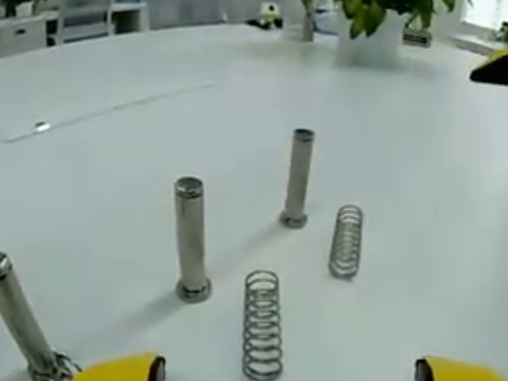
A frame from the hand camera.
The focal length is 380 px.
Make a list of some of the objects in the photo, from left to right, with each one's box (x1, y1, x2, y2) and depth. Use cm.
1. silver metal pin: [174, 178, 212, 304]; 16.5 cm
2. metal spring: [242, 270, 284, 381]; 15.6 cm
3. panda figurine: [248, 2, 284, 31]; 120.4 cm
4. silver metal pin: [280, 129, 314, 228]; 22.6 cm
5. metal spring: [328, 205, 364, 279]; 21.6 cm

